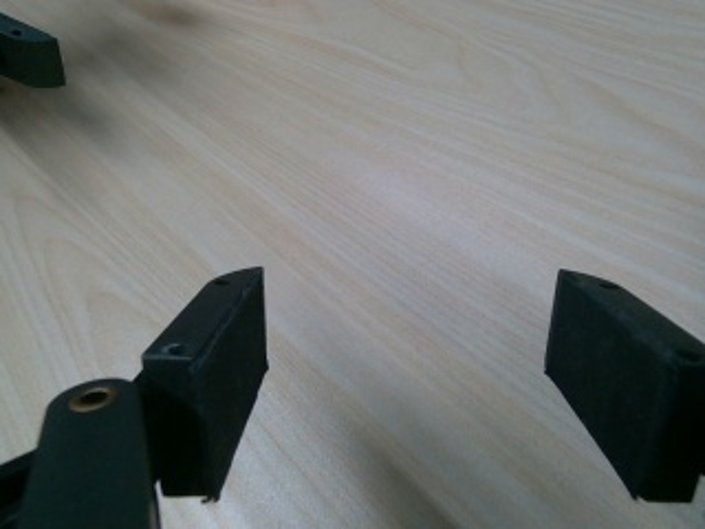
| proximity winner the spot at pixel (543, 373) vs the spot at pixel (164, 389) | spot at pixel (164, 389) |
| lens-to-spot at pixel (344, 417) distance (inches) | 5.1 |
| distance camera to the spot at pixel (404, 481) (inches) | 4.6 |
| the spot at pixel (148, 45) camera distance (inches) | 10.7 |
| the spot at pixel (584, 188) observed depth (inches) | 6.1 |
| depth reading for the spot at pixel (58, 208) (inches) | 8.1 |
